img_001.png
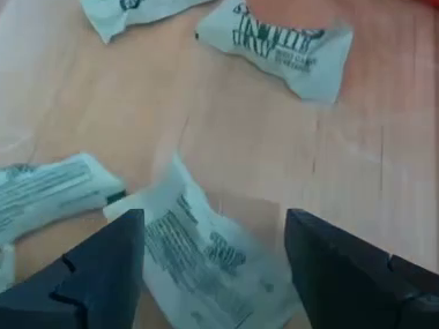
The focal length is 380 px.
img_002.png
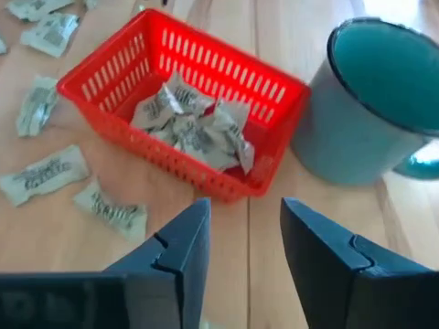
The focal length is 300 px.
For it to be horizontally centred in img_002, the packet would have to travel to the right.
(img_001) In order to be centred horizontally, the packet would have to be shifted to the left.
